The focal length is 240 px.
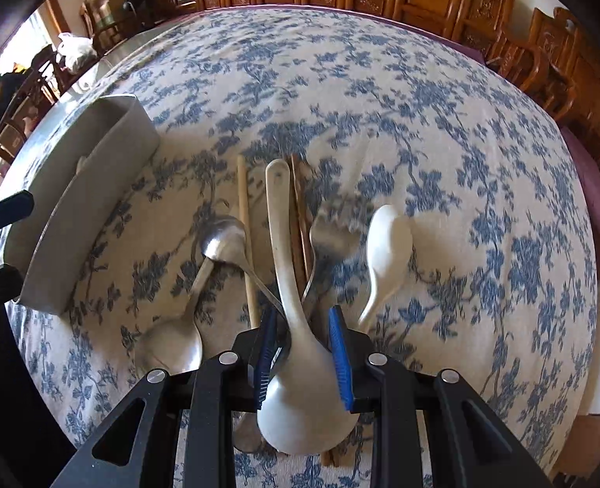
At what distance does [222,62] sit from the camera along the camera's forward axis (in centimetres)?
24.5

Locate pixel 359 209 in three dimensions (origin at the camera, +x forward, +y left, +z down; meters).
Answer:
(0.155, -0.039, -0.023)

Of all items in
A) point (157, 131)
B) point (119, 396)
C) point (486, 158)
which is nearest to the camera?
point (119, 396)

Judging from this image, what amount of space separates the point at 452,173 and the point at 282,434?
0.725ft

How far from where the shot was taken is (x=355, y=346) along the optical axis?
0.286 feet

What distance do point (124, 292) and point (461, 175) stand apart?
0.924 ft

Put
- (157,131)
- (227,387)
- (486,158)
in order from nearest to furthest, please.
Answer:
1. (227,387)
2. (486,158)
3. (157,131)

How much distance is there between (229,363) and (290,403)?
5.2 cm

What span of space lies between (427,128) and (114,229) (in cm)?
29.2

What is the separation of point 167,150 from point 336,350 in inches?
8.26

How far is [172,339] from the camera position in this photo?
0.415ft

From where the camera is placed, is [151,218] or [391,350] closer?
[391,350]

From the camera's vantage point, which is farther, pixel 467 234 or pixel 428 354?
pixel 467 234

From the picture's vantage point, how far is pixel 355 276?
0.139 meters

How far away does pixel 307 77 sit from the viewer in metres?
0.217

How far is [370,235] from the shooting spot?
139mm

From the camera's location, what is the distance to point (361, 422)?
0.349 feet

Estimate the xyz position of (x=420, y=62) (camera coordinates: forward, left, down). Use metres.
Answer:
(0.246, -0.174, -0.269)

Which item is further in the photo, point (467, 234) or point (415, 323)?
point (467, 234)

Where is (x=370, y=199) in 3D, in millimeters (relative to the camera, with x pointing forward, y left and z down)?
(157, -48, -30)

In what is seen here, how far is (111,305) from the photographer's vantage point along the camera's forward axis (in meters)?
0.134

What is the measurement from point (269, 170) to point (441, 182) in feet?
0.436

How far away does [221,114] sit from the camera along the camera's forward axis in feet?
0.648
